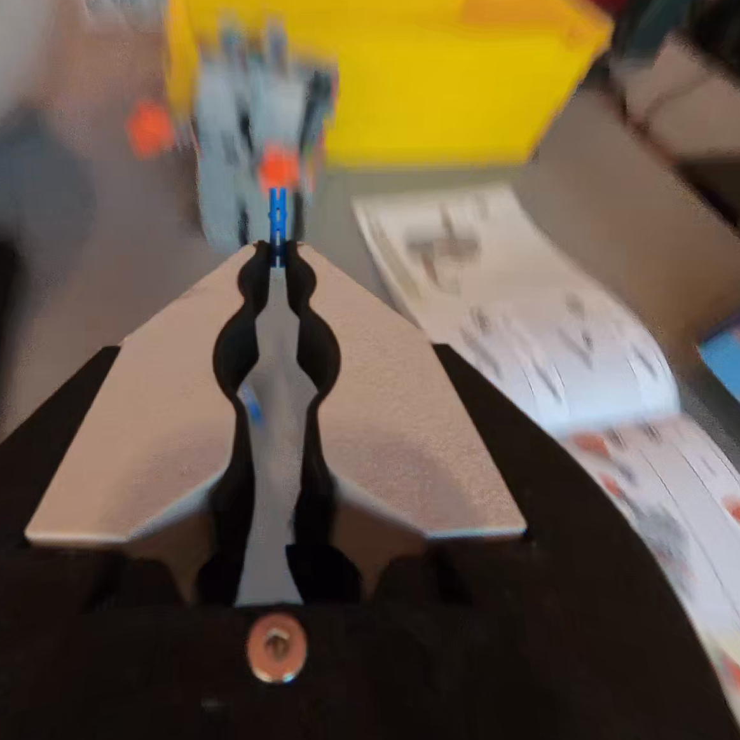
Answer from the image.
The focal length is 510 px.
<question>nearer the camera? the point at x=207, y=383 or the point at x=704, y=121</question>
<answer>The point at x=207, y=383.</answer>
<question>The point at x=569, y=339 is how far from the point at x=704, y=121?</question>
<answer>36.6 cm.</answer>
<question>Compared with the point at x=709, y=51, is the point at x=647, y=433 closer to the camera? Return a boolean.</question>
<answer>True</answer>
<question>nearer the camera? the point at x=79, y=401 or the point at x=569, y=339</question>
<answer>The point at x=79, y=401.</answer>
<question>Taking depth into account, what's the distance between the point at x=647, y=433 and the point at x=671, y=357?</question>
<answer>6.8 cm.</answer>
